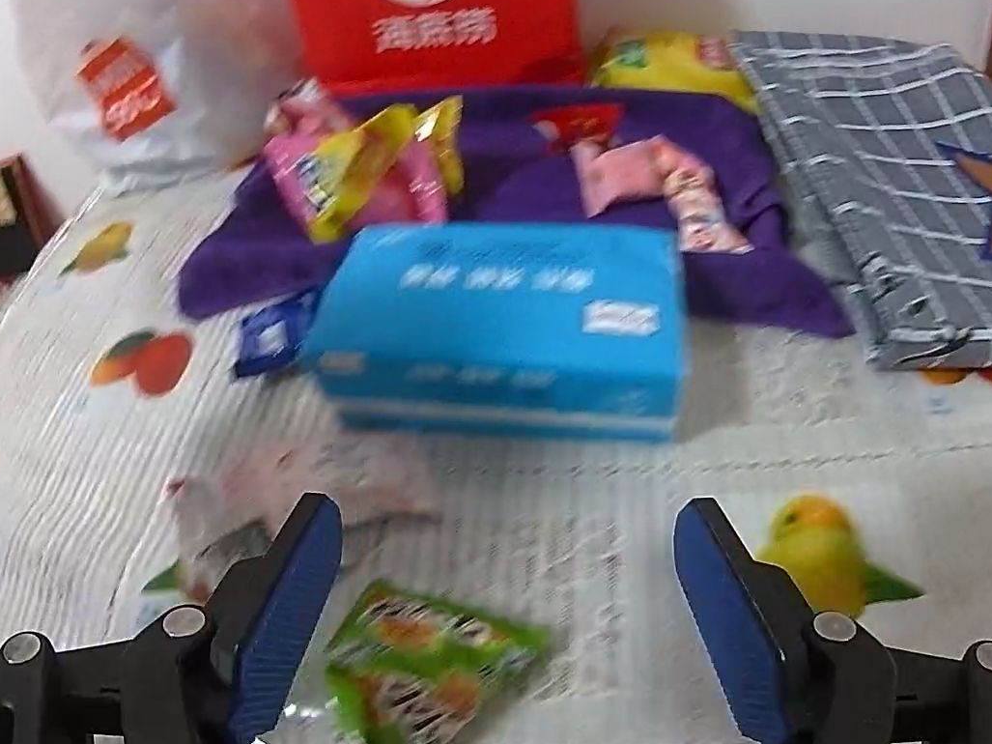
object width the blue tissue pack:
0.093m
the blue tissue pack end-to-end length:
0.151m
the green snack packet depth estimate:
0.156m
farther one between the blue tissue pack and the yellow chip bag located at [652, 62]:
The yellow chip bag
